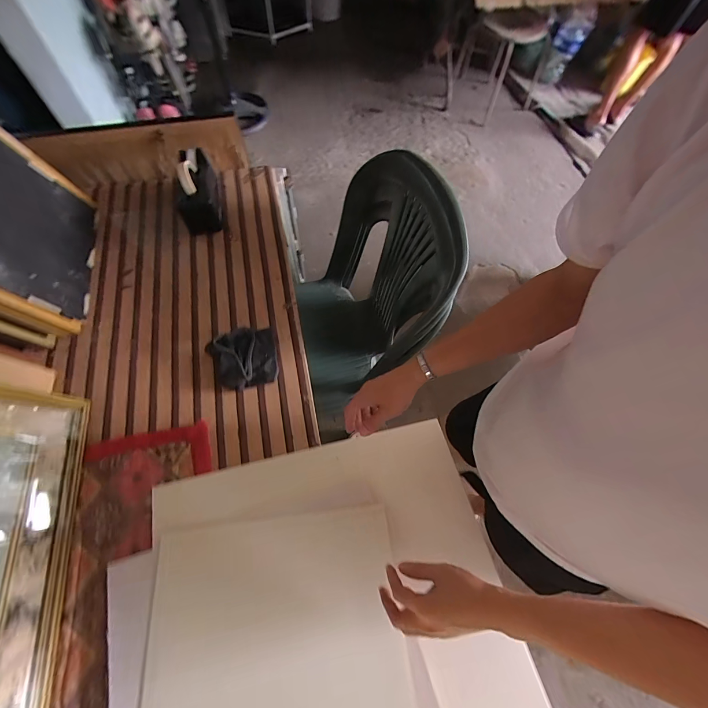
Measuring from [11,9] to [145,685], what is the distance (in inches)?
84.91

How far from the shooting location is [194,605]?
52.1 centimetres

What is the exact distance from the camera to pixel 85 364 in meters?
0.71

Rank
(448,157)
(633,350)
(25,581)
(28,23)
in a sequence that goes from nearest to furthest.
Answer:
(633,350), (25,581), (28,23), (448,157)

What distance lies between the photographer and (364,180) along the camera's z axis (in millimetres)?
825

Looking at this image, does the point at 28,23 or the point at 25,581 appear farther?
the point at 28,23

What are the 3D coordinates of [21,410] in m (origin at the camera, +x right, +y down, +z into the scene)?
(-0.527, 0.089, 0.542)

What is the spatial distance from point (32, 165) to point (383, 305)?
863 mm

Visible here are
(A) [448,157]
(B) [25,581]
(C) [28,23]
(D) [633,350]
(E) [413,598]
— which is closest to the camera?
(D) [633,350]

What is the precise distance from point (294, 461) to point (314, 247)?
54.20 inches

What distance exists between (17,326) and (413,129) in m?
2.41

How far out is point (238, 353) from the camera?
670 millimetres

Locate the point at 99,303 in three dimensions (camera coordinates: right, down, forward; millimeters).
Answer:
(-555, -109, 746)

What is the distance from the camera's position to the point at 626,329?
0.857ft

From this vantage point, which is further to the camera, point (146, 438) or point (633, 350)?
point (146, 438)

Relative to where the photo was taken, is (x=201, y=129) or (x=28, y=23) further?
(x=28, y=23)

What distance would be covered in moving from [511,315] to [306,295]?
720 mm

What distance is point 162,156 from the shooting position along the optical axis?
96.5 centimetres

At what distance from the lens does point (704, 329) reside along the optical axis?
0.671ft

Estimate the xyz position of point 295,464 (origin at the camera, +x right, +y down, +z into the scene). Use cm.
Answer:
(-10.4, 19.8, 61.2)

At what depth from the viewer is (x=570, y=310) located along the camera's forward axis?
0.44 metres

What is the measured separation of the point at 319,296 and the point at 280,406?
0.52 meters

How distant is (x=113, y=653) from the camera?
19.41 inches
